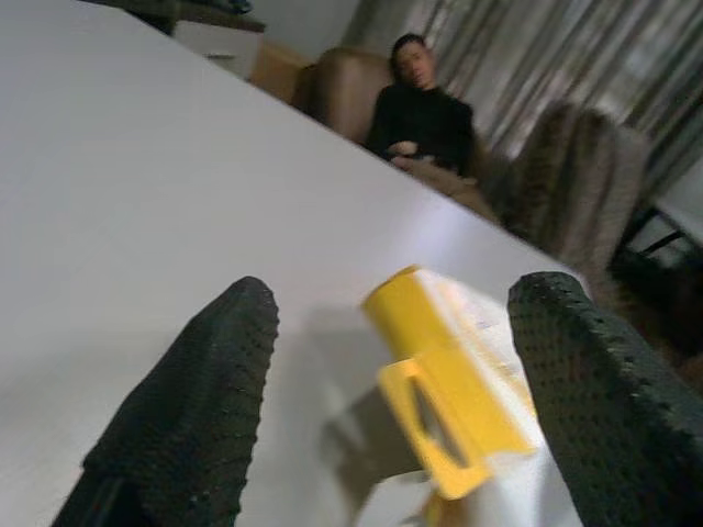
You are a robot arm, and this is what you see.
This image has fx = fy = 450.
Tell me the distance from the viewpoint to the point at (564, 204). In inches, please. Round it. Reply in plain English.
The point at (564, 204) sits about 32 inches away.
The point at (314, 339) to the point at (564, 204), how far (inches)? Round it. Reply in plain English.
The distance is about 28 inches.
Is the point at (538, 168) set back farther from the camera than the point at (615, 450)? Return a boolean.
true
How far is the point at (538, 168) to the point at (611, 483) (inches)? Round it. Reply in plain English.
I get 36 inches.
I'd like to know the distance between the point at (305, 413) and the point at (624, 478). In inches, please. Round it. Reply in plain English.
They're about 6 inches apart.
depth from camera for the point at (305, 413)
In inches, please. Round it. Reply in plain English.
Roughly 8 inches from the viewpoint.
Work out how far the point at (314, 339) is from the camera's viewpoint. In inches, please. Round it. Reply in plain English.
9 inches or so.
